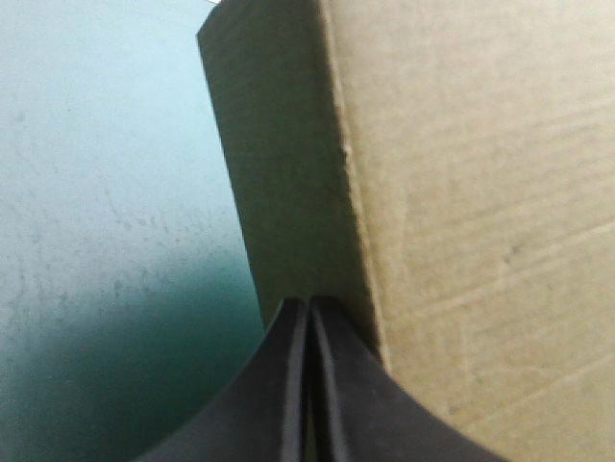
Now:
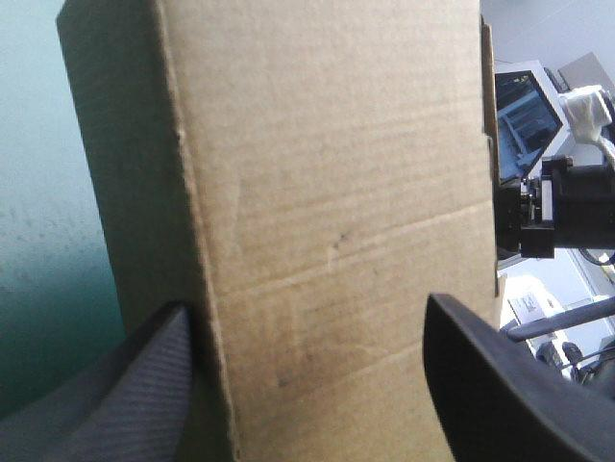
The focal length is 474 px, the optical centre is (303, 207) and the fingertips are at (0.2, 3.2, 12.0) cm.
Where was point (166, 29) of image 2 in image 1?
[333, 38]
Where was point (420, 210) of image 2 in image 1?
[599, 213]
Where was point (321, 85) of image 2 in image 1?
[493, 80]
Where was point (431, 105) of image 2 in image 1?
[614, 91]
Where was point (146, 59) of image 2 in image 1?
[308, 72]
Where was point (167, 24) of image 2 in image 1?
[334, 32]
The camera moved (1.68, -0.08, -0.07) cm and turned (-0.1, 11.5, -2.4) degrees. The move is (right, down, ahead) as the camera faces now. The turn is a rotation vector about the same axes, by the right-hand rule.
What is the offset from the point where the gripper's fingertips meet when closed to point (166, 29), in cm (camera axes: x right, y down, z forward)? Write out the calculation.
Match in image 1: (333, 38)
Lens distortion: small
Corrected for the turn = (333, 38) rotated by (0.1, -11.5, 2.4) degrees = (245, 35)
Parallax in x = 245 - 166 = 79 px
Pixels from centre = 245 - 303 = -58 px
Depth = (focal length * move right - pixels from centre * move ahead) / parallax = (474 * 1.68 - (-58) * (-0.07)) / 79 = (796.32 - 4.06) / 79 = 792.26 / 79 = 10.0 cm
Right of the camera = (x - centre x) * depth / focal length = (166 - 303) * 10.0 / 474 = -2.9 cm
Down from the camera = (y - centre y) * depth / focal length = (29 - 207) * 10.0 / 474 = -3.8 cm
Offset = (right, down, depth) - fingertips = (-2.9, -3.8, 10.0) - (0.2, 3.2, 12.0) = (-3.1, -7.0, -2.0) cm
Is that point where the fingertips would close? no
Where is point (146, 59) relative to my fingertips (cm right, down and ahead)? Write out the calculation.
Match in image 1: (308, 72)
Lens distortion: small
Corrected for the turn = (308, 72) rotated by (0.1, -11.5, 2.4) degrees = (218, 67)
Parallax in x = 218 - 146 = 72 px
Pixels from centre = 218 - 303 = -85 px
Depth = (focal length * move right - pixels from centre * move ahead) / parallax = (474 * 1.68 - (-85) * (-0.07)) / 72 = (796.32 - 5.95) / 72 = 790.37 / 72 = 11.0 cm
Right of the camera = (x - centre x) * depth / focal length = (146 - 303) * 11.0 / 474 = -3.6 cm
Down from the camera = (y - centre y) * depth / focal length = (59 - 207) * 11.0 / 474 = -3.4 cm
Offset = (right, down, depth) - fingertips = (-3.6, -3.4, 11.0) - (0.2, 3.2, 12.0) = (-3.8, -6.6, -1.0) cm
Is that point where the fingertips would close? no
